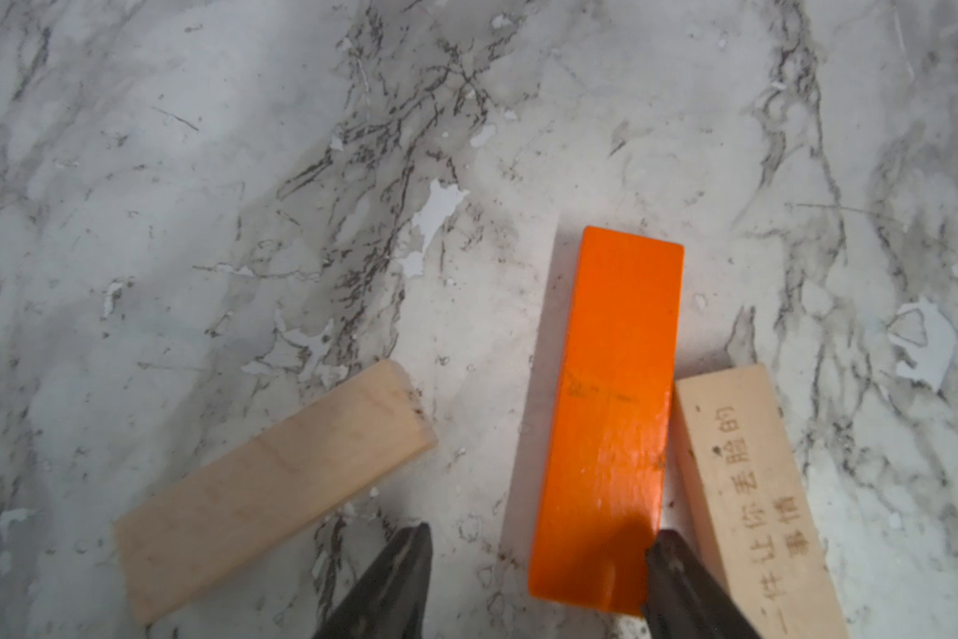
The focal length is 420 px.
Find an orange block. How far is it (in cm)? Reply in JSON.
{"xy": [603, 479], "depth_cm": 10.4}
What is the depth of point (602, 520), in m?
0.102
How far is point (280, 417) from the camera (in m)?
0.123
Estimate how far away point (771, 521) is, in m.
0.100
